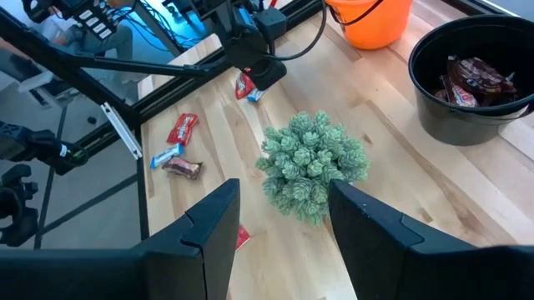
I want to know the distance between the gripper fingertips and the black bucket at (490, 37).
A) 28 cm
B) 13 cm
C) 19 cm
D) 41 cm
D)
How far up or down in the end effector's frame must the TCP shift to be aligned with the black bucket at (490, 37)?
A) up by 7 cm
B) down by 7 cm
A)
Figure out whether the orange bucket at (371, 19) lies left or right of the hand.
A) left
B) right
B)
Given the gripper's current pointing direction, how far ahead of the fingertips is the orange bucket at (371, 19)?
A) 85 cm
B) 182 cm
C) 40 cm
C)
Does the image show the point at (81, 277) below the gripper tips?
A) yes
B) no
A)
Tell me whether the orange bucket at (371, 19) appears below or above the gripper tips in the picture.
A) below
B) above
B)
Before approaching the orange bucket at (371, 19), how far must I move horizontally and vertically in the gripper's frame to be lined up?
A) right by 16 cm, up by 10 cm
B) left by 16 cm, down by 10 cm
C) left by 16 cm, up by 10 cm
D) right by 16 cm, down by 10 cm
A)
